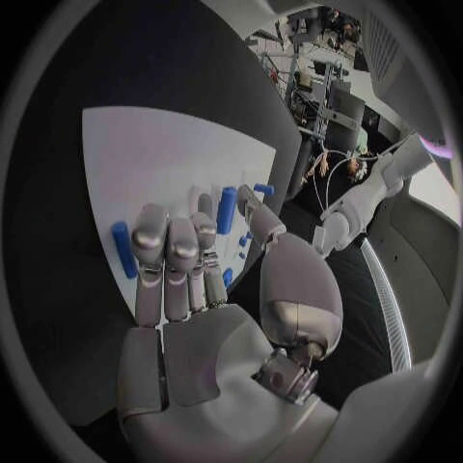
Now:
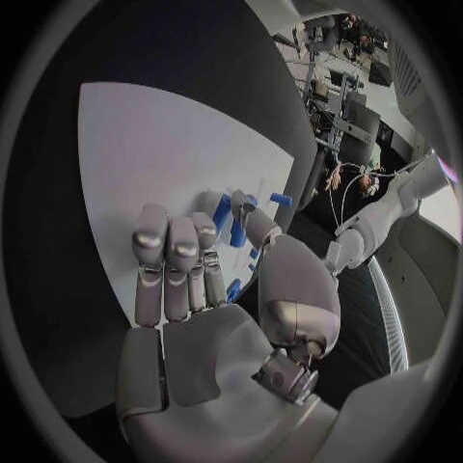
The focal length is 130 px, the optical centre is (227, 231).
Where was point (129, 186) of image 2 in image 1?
[133, 188]
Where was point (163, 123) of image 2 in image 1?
[158, 135]
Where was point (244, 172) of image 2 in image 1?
[228, 167]
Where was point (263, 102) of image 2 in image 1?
[243, 104]
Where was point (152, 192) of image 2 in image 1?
[152, 191]
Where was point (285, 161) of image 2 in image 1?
[268, 153]
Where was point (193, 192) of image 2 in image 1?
[185, 189]
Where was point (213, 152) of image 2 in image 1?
[200, 154]
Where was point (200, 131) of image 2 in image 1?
[188, 137]
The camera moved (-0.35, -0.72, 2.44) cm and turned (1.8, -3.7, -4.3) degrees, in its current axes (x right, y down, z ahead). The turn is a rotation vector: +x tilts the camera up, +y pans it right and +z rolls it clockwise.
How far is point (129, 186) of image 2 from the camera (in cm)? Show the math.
Match in image 1: (133, 188)
Lens distortion: too large to triangulate
Estimated depth ≈ 7.6 cm
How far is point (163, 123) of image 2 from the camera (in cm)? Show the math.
Match in image 1: (158, 135)
Lens distortion: too large to triangulate
Estimated depth ≈ 7.5 cm
